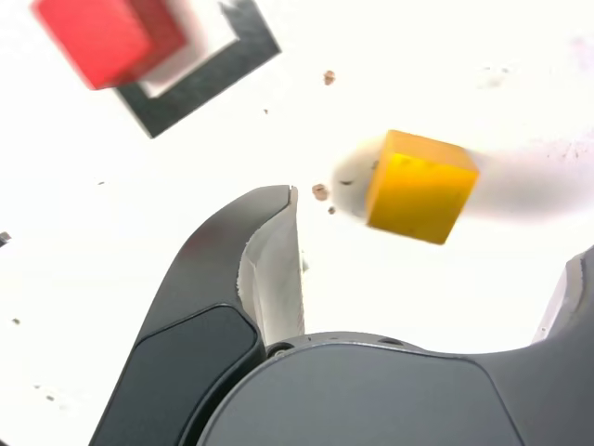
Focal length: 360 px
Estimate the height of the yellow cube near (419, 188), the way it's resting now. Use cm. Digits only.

4.3

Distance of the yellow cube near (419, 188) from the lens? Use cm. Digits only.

16.5

